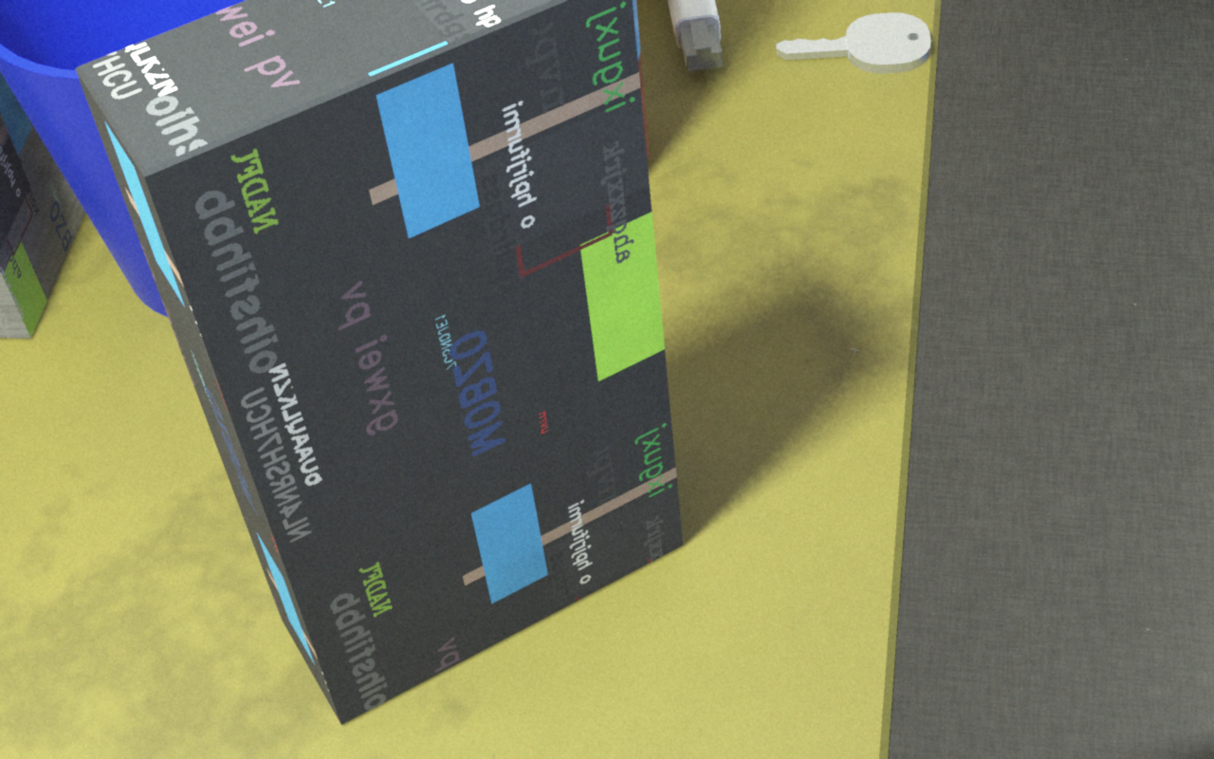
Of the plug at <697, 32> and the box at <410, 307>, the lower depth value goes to the box.
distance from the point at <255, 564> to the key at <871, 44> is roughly 10.5 in
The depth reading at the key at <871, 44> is 23.7 in.
